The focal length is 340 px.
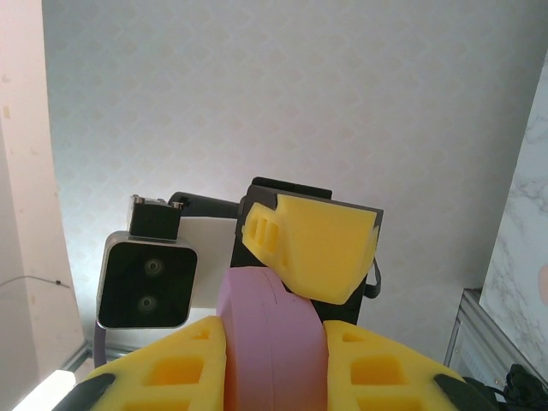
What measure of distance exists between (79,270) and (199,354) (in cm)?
88.8

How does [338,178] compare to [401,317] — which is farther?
[401,317]

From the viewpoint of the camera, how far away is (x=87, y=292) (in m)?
0.839

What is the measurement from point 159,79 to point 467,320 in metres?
0.810

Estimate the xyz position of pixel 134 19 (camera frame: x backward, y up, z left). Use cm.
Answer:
(-65.1, 36.8, 27.2)

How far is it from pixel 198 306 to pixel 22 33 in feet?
6.429

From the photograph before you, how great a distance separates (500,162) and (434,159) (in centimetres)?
12.7

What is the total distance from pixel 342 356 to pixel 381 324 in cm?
79.0

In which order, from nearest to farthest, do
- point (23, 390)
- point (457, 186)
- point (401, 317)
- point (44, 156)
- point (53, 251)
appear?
point (457, 186) → point (401, 317) → point (44, 156) → point (53, 251) → point (23, 390)

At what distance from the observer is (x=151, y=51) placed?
0.664m

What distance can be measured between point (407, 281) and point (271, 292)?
73.7 cm

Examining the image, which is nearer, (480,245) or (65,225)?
(480,245)

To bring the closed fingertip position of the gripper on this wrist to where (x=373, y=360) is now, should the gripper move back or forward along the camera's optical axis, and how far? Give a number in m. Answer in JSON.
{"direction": "back", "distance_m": 0.024}

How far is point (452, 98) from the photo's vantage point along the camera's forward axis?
642mm

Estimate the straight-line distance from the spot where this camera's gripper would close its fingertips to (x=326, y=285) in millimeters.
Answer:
20

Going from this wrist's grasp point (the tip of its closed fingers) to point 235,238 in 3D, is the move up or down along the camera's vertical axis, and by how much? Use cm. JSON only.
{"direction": "up", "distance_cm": 1.9}

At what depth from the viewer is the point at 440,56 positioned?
626 millimetres

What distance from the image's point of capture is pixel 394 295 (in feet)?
2.493

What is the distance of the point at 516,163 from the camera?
23.55 inches

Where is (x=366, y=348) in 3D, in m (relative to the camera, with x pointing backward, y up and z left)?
(-0.073, -0.030, -0.020)

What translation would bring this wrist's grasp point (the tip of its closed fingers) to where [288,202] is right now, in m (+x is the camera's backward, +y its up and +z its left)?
(-0.012, 0.037, -0.004)

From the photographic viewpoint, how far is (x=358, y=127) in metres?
0.669

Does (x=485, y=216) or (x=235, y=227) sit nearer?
(x=235, y=227)

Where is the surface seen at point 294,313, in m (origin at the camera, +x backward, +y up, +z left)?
(-0.081, -0.025, -0.005)

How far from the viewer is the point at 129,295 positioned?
0.151 metres

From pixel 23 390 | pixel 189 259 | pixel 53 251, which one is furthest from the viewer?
pixel 23 390

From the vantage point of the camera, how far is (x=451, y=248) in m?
0.717
